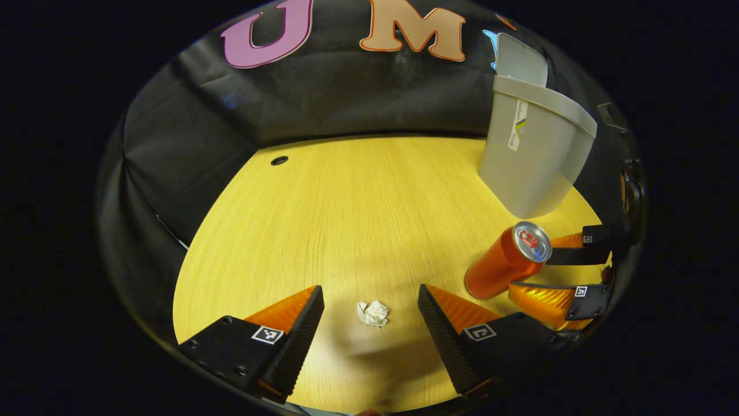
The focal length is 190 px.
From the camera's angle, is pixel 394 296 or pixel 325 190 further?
pixel 325 190

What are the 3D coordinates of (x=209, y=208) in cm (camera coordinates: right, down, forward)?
(-46.7, -1.3, 39.4)

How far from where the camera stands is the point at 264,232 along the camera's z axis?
0.26 meters

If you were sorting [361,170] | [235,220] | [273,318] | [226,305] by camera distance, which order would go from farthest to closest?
[361,170] > [235,220] > [226,305] > [273,318]

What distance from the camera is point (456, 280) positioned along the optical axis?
19.9 centimetres

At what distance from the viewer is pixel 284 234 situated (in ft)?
0.86

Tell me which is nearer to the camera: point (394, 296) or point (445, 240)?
point (394, 296)

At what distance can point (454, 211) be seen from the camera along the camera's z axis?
28.1 centimetres

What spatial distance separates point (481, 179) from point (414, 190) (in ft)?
0.54

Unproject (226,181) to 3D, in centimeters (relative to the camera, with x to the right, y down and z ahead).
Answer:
(-43.3, -10.5, 43.2)

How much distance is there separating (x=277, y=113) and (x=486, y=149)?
0.50 meters

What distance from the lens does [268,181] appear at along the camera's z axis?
0.36m

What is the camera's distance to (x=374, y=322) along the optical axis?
0.16 meters

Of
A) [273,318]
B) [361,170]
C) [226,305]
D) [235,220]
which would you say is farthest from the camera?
[361,170]

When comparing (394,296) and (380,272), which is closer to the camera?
(394,296)

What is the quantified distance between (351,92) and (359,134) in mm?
149

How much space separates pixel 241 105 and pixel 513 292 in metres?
0.63

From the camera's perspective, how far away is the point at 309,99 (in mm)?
360

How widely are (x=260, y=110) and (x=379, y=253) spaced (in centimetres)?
47.6

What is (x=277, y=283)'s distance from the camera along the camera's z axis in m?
0.20

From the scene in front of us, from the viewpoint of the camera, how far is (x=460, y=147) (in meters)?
0.45

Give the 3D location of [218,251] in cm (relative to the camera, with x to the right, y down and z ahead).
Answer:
(-25.5, 7.6, 23.0)

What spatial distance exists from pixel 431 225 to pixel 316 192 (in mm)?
209
